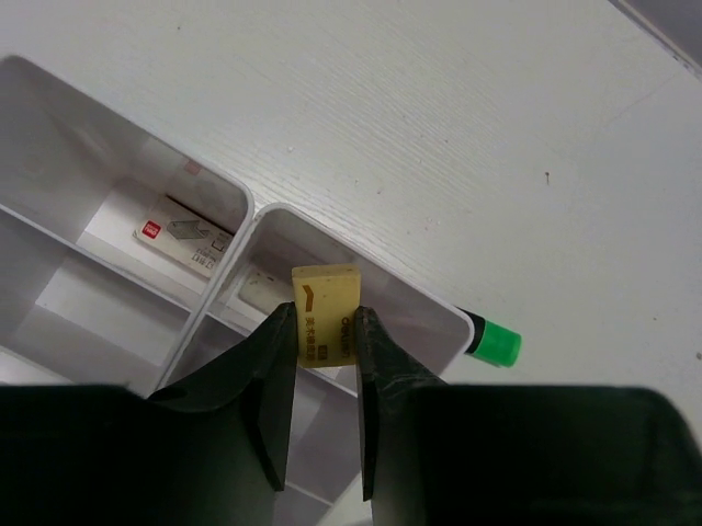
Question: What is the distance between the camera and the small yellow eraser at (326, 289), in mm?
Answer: 137

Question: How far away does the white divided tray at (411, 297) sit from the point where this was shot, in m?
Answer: 0.173

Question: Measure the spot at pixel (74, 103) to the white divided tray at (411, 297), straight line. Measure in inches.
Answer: 5.7

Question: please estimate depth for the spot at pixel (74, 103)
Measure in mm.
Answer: 154

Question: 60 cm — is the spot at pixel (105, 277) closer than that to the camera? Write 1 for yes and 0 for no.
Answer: 1

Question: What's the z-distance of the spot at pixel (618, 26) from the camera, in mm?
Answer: 364

